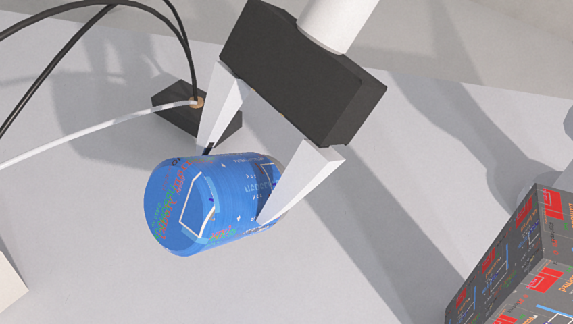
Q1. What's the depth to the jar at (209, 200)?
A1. About 33.6 cm.

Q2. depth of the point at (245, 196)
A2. About 36.9 cm.

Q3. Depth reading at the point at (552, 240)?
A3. About 30.1 cm.

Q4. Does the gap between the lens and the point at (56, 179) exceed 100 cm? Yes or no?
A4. No.

